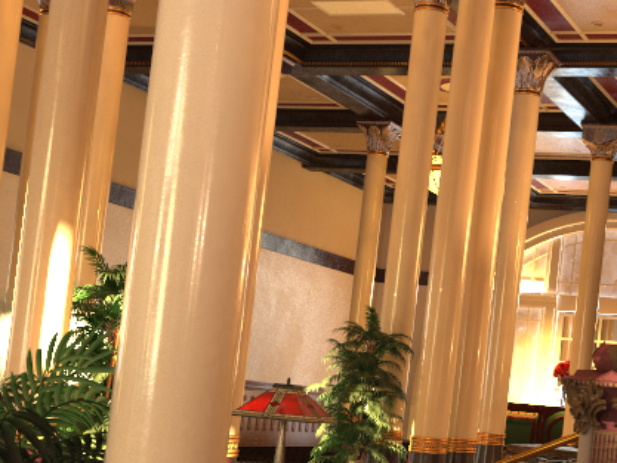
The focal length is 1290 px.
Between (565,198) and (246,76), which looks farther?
(565,198)

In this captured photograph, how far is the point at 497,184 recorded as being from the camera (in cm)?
1308

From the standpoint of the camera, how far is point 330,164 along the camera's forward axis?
2734 centimetres

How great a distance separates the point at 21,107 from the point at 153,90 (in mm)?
16511

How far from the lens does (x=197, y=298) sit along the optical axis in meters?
3.77

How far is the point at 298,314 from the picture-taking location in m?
27.8

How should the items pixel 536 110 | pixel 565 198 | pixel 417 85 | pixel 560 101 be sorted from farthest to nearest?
pixel 565 198
pixel 560 101
pixel 536 110
pixel 417 85

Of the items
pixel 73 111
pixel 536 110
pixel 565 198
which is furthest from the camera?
pixel 565 198

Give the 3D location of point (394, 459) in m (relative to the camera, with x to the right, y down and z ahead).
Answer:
(0.92, 2.34, 13.11)

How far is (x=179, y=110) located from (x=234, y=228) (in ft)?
1.22

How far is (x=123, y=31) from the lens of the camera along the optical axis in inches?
612

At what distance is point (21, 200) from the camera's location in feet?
51.3

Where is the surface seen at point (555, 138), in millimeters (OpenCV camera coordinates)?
(4474, -1696, 23183)

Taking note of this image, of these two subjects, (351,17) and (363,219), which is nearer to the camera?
(351,17)

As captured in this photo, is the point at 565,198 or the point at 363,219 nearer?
the point at 363,219

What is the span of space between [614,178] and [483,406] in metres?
9.70

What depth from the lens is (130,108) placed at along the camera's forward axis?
22304mm

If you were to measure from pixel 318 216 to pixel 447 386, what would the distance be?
1651 cm

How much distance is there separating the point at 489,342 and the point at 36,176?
29.8 ft

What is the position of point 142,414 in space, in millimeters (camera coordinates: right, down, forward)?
(-454, 525, 3729)

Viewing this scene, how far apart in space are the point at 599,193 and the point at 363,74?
428 cm

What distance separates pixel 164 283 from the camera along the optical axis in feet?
12.4

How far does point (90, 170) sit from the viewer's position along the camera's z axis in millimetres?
15273
